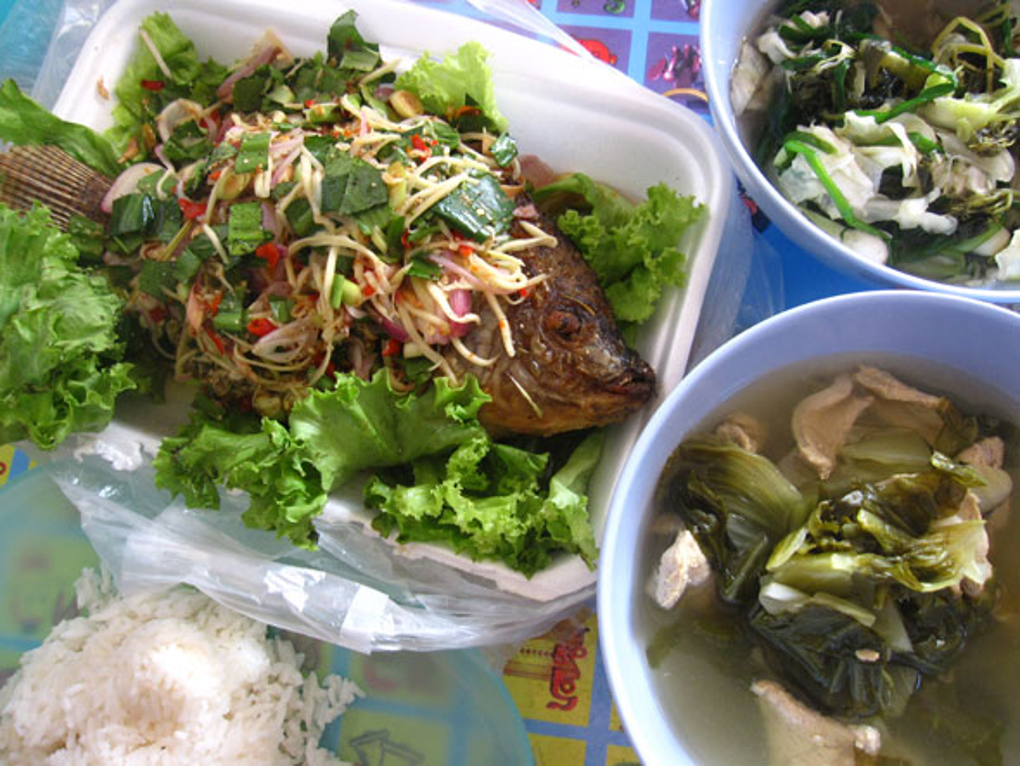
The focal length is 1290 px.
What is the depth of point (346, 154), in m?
0.483
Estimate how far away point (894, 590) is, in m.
0.427
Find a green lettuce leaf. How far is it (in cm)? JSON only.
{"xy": [313, 446], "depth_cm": 46.7}
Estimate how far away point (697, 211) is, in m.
0.488
